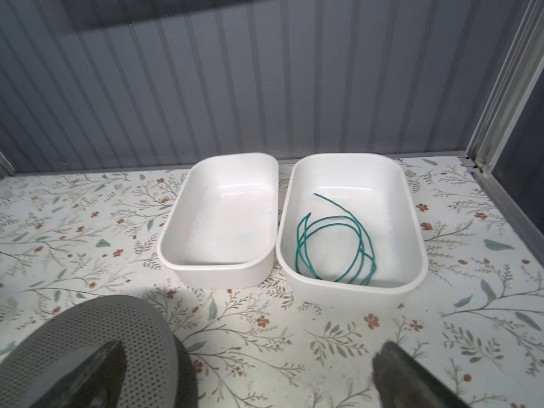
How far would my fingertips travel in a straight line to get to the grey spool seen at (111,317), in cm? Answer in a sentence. Distance from the claw tips to the grey spool seen at (111,317) is estimated at 24.7 centimetres.
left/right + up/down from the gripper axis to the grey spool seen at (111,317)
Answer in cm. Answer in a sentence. The alignment correction needed for the grey spool seen at (111,317) in the tool frame is 14.8 centimetres left and 13.8 centimetres down.
